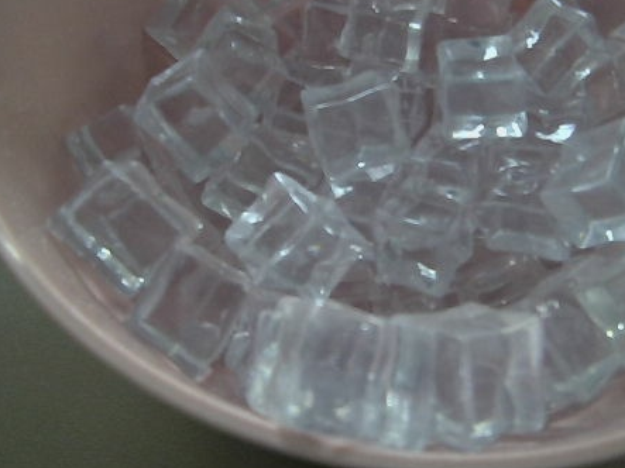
**In this image, which is closer: the point at (225, 162) or the point at (433, 346)? Answer in JSON.**
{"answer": "point at (433, 346)"}

**Depth to the point at (230, 140), please. Answer in mm. A rough figure will do. Answer in JSON.**
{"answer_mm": 191}

**Estimate depth: the point at (21, 299). Answer in mm. A rough figure will do. Answer in JSON.**
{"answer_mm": 213}

**From the camera, how far is the point at (295, 124)? Answer in mm. A rough figure will do. Answer in JSON.**
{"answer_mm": 203}

**What's the z-distance of the point at (407, 158) from the camera? Answer in mm. A rough figure will do. Answer in JSON.**
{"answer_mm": 195}

